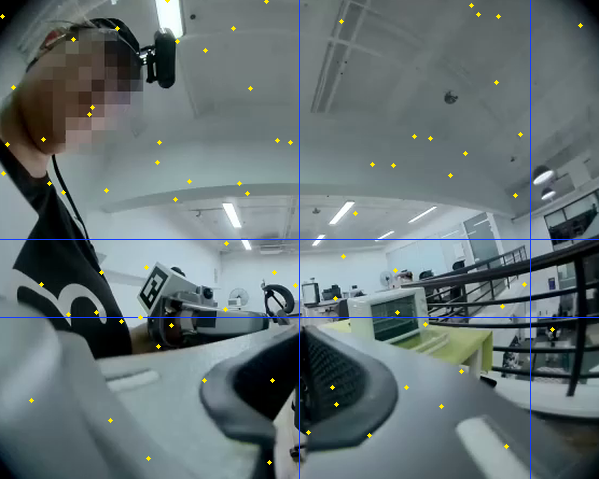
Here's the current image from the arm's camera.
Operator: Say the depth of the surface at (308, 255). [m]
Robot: 5.76
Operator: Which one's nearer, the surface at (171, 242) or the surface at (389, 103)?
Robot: surface at (389, 103)
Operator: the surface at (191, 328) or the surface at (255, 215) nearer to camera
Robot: surface at (191, 328)
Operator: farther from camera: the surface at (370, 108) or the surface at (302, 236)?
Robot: surface at (302, 236)
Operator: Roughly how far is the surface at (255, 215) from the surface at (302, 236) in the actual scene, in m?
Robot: 1.85
